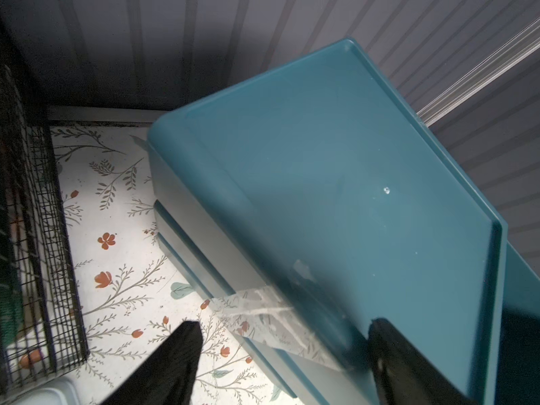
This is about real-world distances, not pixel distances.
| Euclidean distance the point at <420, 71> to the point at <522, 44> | 21.1 cm |
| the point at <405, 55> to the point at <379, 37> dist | 9.1 cm |
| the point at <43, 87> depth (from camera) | 29.4 cm |
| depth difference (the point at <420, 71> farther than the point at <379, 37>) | 10.6 cm |
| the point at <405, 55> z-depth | 41.7 cm |
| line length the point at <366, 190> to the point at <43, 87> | 39.3 cm |
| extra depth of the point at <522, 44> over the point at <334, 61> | 26.3 cm |
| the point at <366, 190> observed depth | 14.6 cm |
